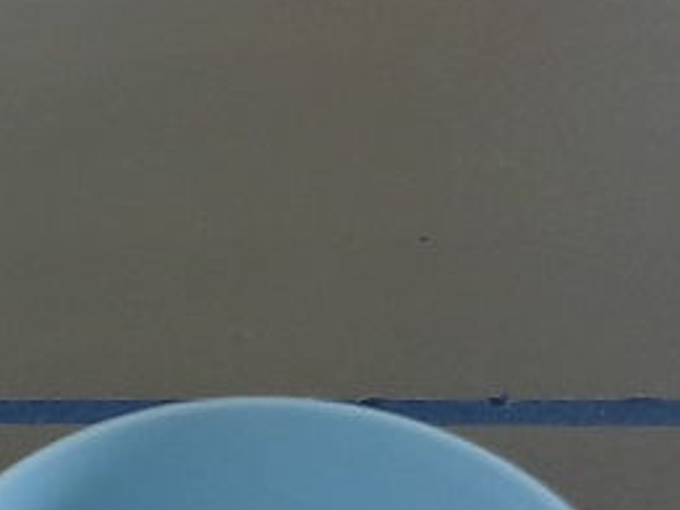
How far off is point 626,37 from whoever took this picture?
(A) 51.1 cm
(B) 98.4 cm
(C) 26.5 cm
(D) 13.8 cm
(A)

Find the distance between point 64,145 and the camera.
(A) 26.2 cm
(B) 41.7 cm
(B)

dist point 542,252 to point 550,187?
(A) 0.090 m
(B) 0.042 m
(B)

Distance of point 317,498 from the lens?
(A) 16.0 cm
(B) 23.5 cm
(A)

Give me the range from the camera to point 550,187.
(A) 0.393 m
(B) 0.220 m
(A)

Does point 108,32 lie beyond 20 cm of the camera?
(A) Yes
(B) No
(A)

